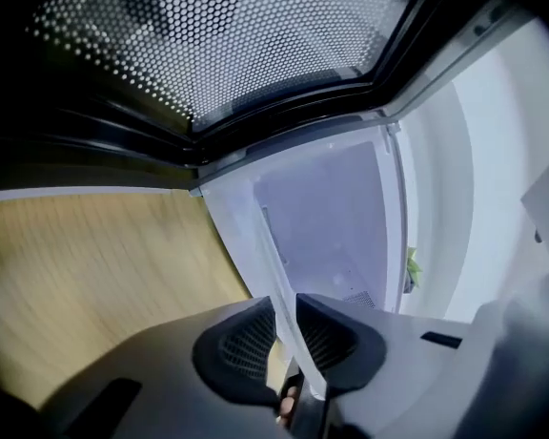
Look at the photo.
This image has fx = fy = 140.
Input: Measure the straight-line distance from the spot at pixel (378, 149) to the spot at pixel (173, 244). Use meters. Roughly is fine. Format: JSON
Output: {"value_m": 0.24}
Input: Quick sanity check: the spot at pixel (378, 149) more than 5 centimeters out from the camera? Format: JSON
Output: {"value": true}
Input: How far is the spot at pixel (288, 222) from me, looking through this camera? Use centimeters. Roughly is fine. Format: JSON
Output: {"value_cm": 41}
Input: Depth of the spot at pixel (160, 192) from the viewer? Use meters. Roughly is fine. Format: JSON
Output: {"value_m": 0.13}
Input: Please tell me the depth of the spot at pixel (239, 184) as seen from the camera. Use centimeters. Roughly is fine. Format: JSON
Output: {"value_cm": 16}
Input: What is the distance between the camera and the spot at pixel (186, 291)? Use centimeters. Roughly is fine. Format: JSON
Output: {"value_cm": 12}
